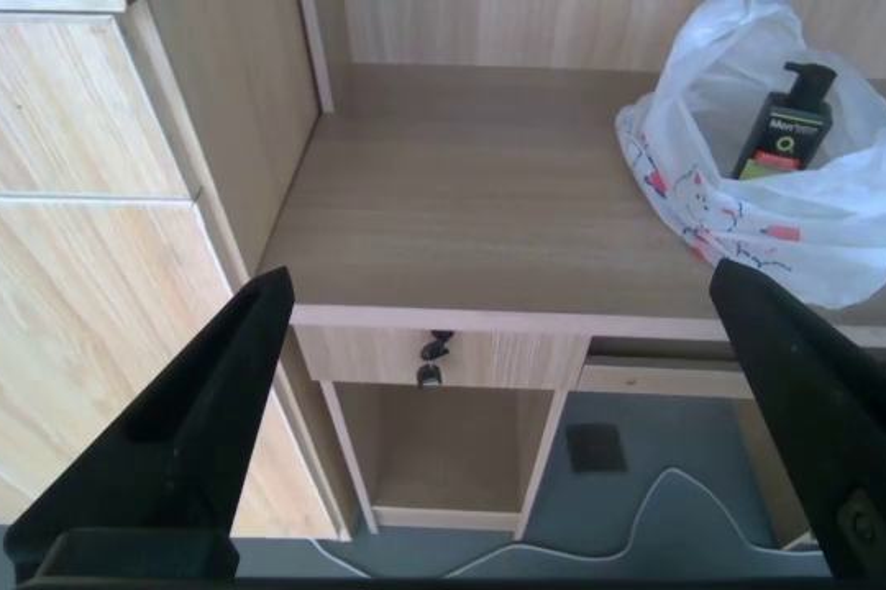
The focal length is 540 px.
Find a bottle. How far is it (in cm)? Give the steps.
Pixel: (794, 122)
Endpoints: (759, 112), (821, 140)
Span in the image = √((821 − 759)² + (140 − 112)²) = 68 px
Real span ≈ 6.5 cm
Distance = focal length × real span ÷ span in the image = 540 × 6.5 ÷ 68 = 51.6 cm
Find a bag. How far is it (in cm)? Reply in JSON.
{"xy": [804, 223], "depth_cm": 42.2}
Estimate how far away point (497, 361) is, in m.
0.552
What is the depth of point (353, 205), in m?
0.564
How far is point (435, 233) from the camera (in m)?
0.539
